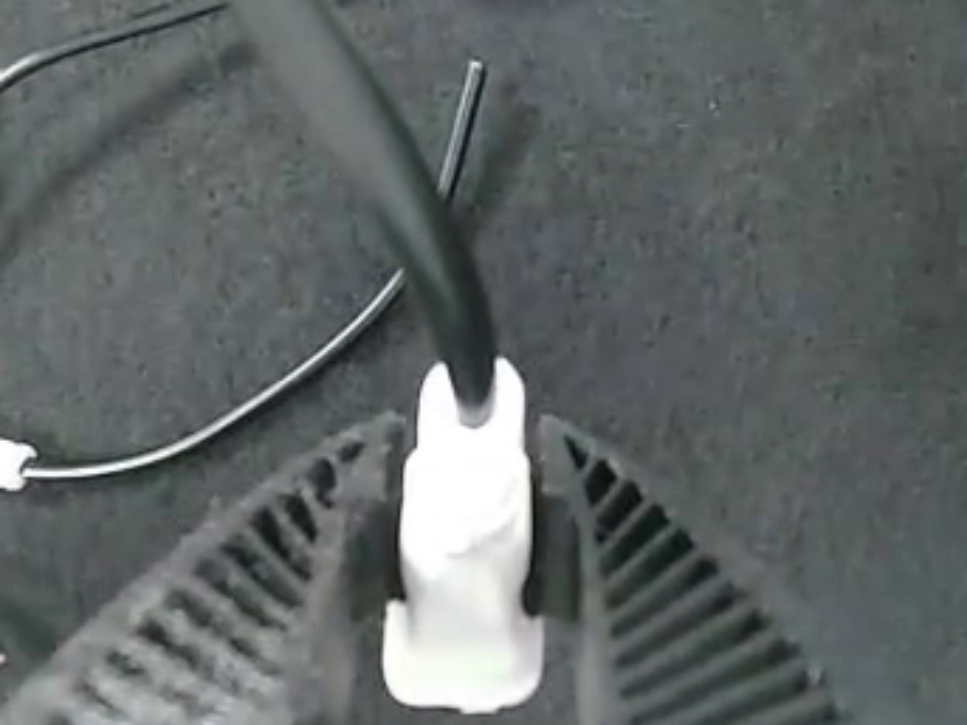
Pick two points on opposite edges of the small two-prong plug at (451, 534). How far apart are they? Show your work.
Real size: about 1.2 cm
Opposite edges: (398, 534), (531, 534)
Apparent size = 531 - 398 = 133 px
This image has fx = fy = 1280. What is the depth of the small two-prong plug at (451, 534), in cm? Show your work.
Distance from the camera = focal length * real size / apparent size = 1280 * 1.2 / 133 = 11.5 cm
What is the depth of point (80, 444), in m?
0.25
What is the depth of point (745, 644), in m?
0.10
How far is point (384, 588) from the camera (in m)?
0.12
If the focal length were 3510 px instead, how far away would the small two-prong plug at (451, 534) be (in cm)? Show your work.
Distance from the camera = focal length * real size / apparent size = 3510 * 1.2 / 133 = 31.7 cm
